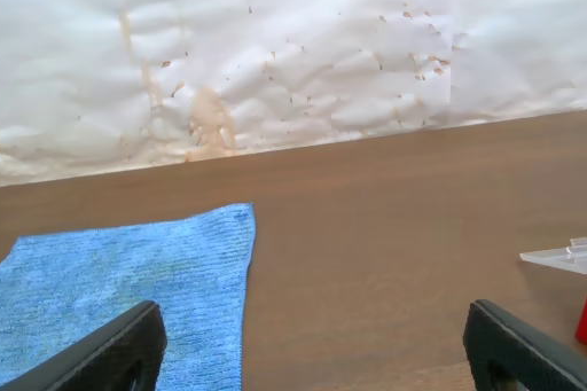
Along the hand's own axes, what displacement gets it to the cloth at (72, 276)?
0.251m to the left, then 0.178m down, then 0.209m forward.
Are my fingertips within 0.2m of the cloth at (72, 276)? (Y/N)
N.
